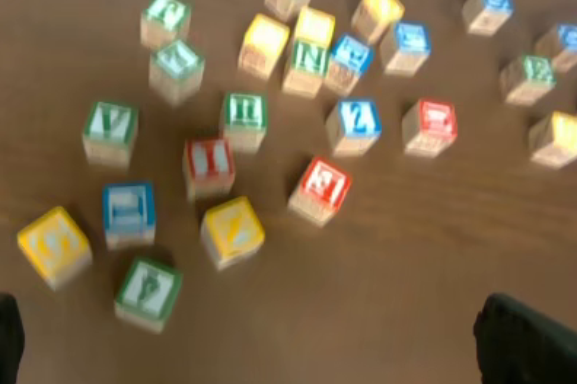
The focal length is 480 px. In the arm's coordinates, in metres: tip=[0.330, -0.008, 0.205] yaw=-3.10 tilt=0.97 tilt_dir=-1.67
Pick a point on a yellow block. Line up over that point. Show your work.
Yellow block: pixel (315, 28)
Going straight down, the gripper lands at: (169, 382)
Error right in the picture: about 0.094 m
Error up in the picture: about 0.261 m
Picture right, in the arm's axes = (cos(yaw), sin(yaw)) = (cos(-3.10), sin(-3.10)) = (-0.999, -0.042)
Picture up, in the arm's axes = (-sin(yaw), cos(yaw)) = (0.042, -0.999)
Move = error right * picture right + error up * picture up = 0.094 * (-0.999, -0.042) + 0.261 * (0.042, -0.999) = (-0.083, -0.265) m
New position = tip + move = (0.330, -0.008) + (-0.083, -0.265) = (0.247, -0.273) m
Distance to move = sqrt((-0.083)^2 + (-0.265)^2) = 0.278 m
Lined up before the move (within 0.02 m)? 0.278 >= 0.02, so no
